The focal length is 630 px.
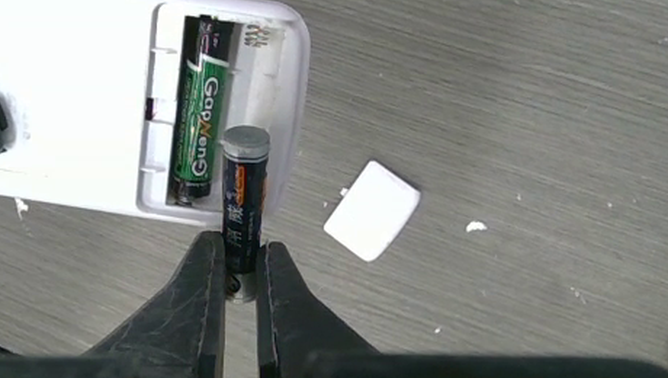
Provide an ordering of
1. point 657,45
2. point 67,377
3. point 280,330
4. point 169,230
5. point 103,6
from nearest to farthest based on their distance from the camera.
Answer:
point 67,377 → point 280,330 → point 103,6 → point 657,45 → point 169,230

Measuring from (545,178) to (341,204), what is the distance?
0.109 metres

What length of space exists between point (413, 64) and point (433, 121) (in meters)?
0.033

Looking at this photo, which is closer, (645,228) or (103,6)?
(103,6)

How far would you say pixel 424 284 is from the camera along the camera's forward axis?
0.364 metres

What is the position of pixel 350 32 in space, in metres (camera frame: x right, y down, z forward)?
(0.008, -0.086, 0.348)

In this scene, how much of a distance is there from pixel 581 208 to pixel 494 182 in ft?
0.152

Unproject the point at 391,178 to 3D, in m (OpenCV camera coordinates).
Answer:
(0.030, -0.006, 0.355)

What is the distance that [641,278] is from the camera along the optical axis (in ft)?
1.153

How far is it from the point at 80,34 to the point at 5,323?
340 millimetres

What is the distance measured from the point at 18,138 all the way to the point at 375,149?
240 millimetres

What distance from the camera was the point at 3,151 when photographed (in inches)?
5.28

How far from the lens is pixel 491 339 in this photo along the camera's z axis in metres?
0.365

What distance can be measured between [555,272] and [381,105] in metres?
0.130

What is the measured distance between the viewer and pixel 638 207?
1.136ft

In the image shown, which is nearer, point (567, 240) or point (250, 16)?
point (250, 16)

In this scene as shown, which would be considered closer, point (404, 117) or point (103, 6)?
point (103, 6)

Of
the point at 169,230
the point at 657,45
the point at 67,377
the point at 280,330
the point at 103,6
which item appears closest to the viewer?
the point at 67,377

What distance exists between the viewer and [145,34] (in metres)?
0.130

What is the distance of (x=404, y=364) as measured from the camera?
0.115 feet

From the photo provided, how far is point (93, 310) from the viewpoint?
1.278 ft

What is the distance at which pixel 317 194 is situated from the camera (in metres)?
0.363

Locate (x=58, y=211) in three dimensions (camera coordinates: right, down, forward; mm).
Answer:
(-175, 14, 382)
